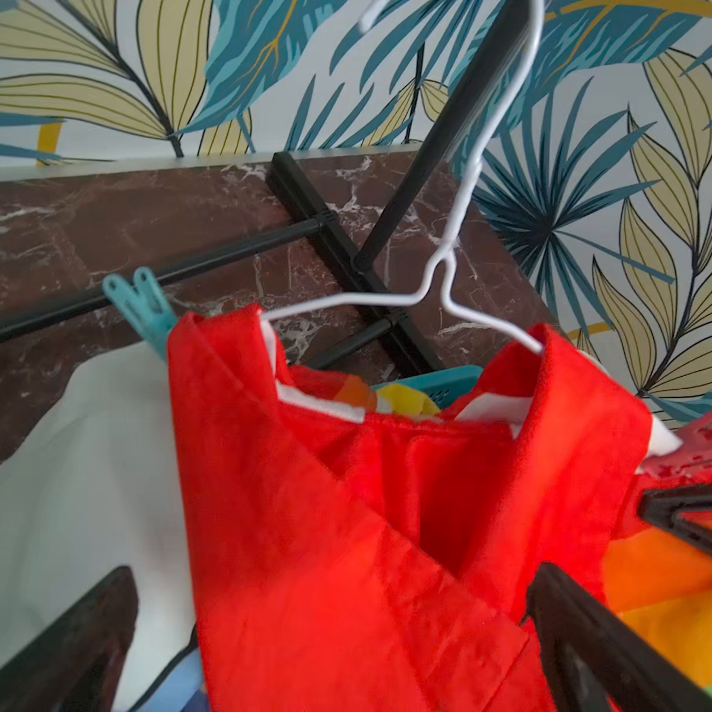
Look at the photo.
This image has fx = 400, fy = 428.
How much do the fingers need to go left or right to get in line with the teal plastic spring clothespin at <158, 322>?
8.2 cm to the left
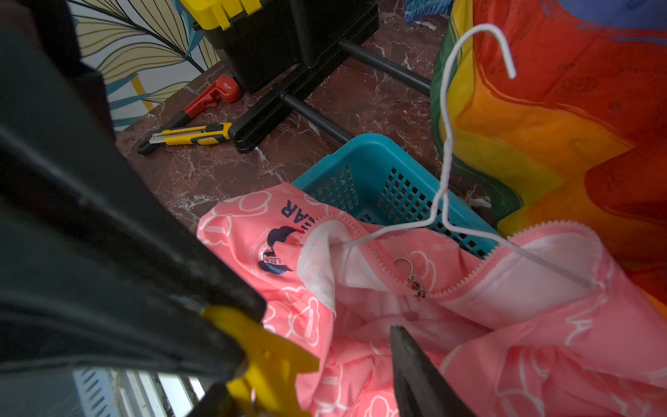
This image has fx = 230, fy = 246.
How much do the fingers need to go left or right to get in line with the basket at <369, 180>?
5.2 cm to the right
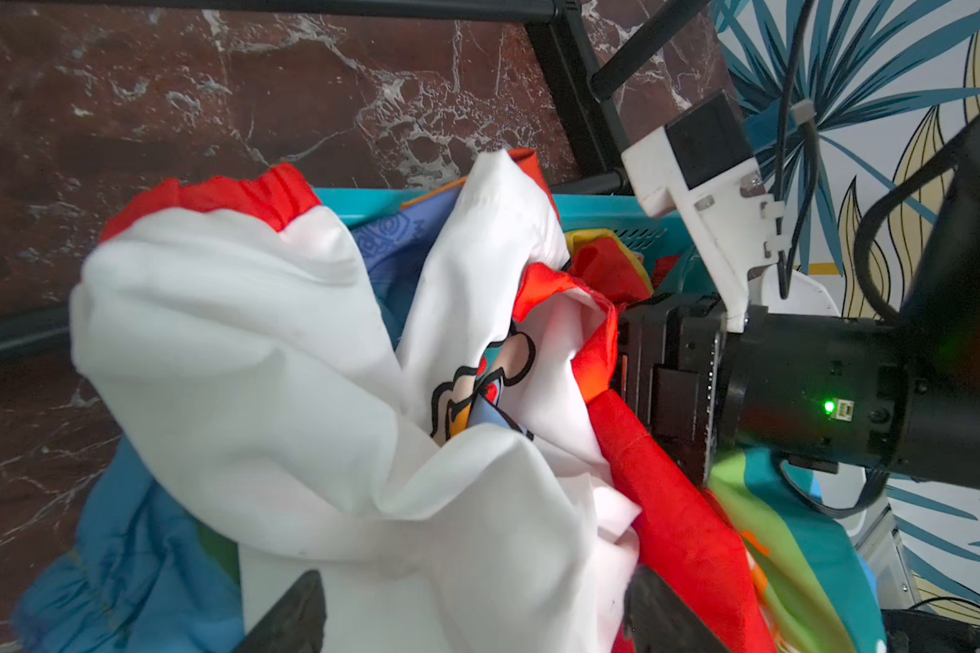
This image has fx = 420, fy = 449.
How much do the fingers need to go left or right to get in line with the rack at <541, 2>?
5.8 cm to the right
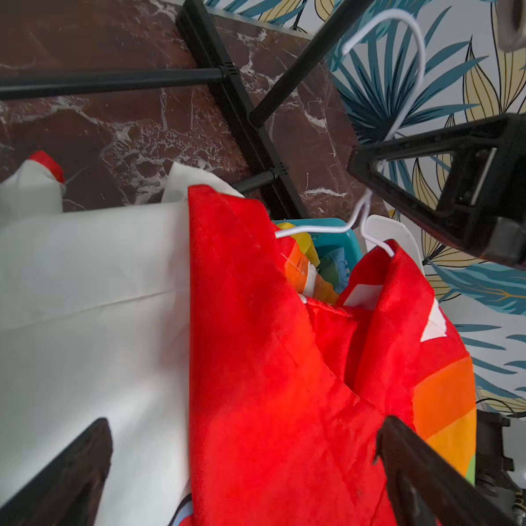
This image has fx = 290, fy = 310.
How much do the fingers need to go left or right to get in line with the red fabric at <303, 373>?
3.2 cm to the right
